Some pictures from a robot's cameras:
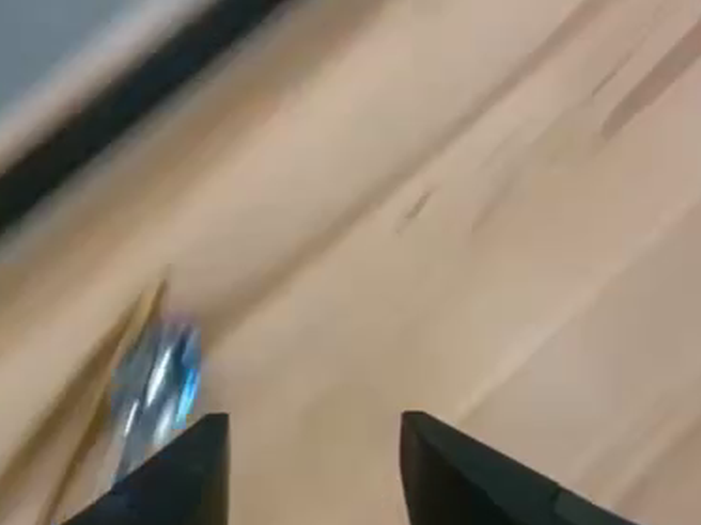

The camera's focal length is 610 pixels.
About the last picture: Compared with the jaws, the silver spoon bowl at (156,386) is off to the left.
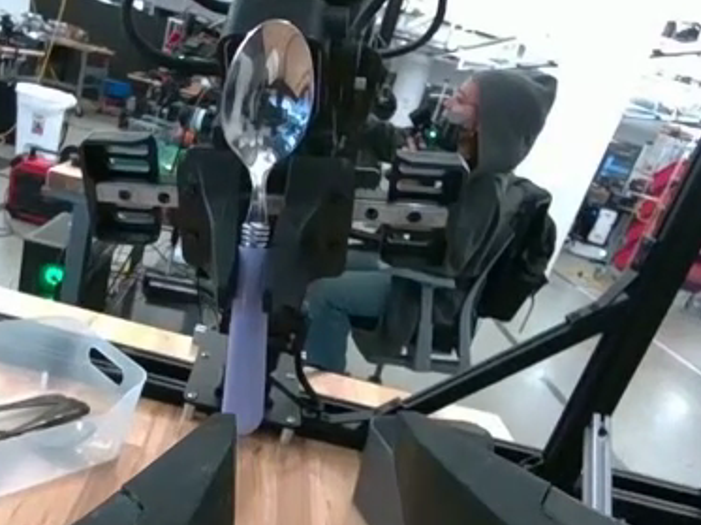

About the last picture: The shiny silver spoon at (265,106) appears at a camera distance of 23.3 cm.
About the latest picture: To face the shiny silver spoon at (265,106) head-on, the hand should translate 1.0 cm to the left and 5.8 cm up.
